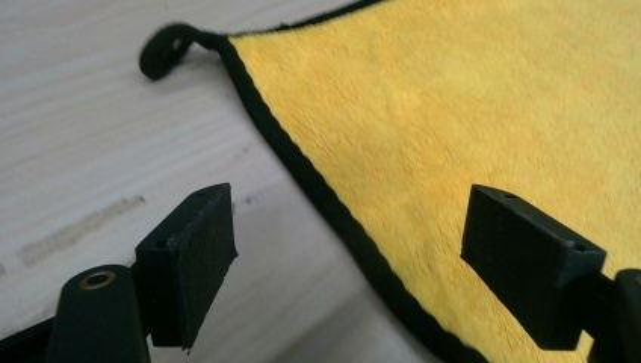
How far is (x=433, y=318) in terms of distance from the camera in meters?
0.125

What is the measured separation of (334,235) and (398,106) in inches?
3.19

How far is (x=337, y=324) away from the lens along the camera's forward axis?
121 mm

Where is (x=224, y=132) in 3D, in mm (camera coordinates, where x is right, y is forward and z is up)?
(-44, 154, 23)

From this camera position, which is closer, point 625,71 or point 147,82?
point 147,82

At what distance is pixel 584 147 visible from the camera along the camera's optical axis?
17.7 cm

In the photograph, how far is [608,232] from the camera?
0.503 ft

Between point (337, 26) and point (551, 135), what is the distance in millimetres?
137

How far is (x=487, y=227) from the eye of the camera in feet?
0.294

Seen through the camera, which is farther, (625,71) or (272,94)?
(625,71)

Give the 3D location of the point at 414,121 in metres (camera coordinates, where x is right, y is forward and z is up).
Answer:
(0.050, 0.171, 0.031)

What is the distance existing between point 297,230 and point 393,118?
0.079 metres

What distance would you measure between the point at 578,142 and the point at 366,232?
0.135m

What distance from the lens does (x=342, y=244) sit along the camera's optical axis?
13.5cm

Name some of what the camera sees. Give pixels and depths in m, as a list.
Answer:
- black hem [318, 182]: 0.146 m

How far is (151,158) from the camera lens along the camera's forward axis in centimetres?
14.3

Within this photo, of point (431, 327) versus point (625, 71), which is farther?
point (625, 71)

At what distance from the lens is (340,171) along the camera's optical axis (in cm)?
15.1
